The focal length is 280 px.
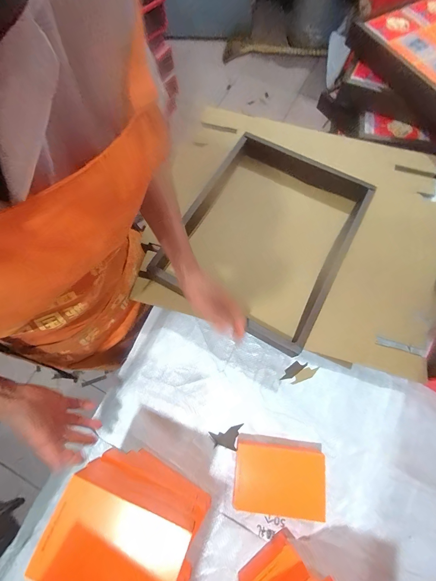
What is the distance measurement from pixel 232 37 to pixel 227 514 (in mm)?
2403

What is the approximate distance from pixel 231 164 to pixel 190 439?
639 millimetres

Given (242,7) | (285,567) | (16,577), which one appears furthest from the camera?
(242,7)

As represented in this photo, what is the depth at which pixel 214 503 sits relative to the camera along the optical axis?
0.494 metres

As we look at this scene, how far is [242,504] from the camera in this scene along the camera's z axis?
1.518 feet

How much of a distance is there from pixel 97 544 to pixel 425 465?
0.567 metres

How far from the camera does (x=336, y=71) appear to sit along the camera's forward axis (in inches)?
64.74

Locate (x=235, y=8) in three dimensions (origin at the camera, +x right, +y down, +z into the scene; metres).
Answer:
(0.108, -1.700, 1.672)

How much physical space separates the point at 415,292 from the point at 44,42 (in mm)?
723

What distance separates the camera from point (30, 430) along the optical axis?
35.2 cm

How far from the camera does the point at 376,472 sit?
20.31 inches

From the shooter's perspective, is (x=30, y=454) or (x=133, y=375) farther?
(x=30, y=454)

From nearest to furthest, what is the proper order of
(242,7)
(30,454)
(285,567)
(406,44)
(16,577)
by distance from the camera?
(285,567), (16,577), (406,44), (30,454), (242,7)

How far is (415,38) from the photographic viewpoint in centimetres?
75.9

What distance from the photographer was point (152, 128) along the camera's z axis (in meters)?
0.244

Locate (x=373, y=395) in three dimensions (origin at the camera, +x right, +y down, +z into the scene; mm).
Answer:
(312, 210, 555)

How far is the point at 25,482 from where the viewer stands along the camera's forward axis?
107.6cm

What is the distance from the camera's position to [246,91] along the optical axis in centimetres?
176.6

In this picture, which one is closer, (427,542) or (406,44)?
(427,542)

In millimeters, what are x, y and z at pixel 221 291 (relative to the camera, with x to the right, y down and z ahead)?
(5, 1, 413)

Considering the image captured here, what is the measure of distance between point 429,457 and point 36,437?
666 millimetres

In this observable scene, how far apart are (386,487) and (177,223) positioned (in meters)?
0.595
